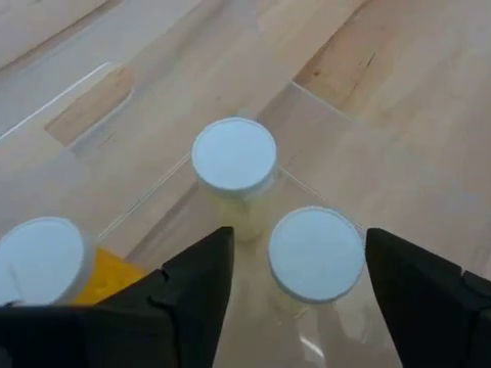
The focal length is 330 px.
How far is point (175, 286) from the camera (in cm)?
6.6
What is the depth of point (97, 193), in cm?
16.5
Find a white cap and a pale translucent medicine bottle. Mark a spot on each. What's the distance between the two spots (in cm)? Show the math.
White cap: pixel (316, 257), depth ≈ 9.1 cm
Pale translucent medicine bottle: pixel (234, 147), depth ≈ 10.4 cm
Gap across the image ≈ 4.0 cm
Depth gap = 10.4 − 9.1 = 1.3 cm
Distance = √(gap across the image² + depth gap²) = √(4.0² + 1.3²) = 4.2 cm
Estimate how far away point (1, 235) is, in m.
0.154
